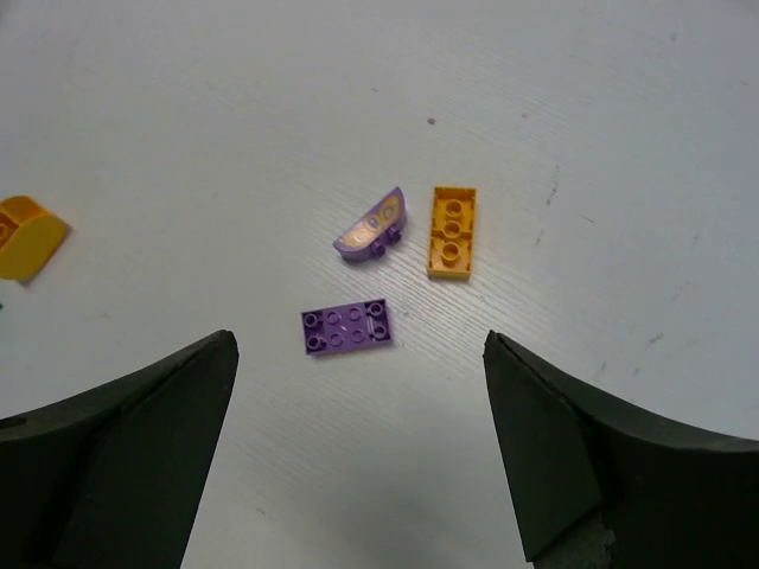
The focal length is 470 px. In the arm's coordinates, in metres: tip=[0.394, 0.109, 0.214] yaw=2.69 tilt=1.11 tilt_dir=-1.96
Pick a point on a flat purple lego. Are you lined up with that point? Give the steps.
Flat purple lego: pixel (346, 325)
Where the gripper would land, going straight down: (402, 372)
Error right in the picture ~ -0.039 m
Error up in the picture ~ 0.032 m
Picture right, in the arm's axes = (cos(yaw), sin(yaw)) = (cos(2.69), sin(2.69)) = (-0.900, 0.436)
Picture up, in the arm's axes = (-sin(yaw), cos(yaw)) = (-0.436, -0.900)
Move = error right * picture right + error up * picture up = -0.039 * (-0.900, 0.436) + 0.032 * (-0.436, -0.900) = (0.021, -0.046) m
New position = tip + move = (0.394, 0.109) + (0.021, -0.046) = (0.415, 0.063) m
Length of the move = sqrt(0.021**2 + (-0.046)**2) = 0.051 m
Lined up (within 0.02 m)? 0.051 >= 0.02, so no
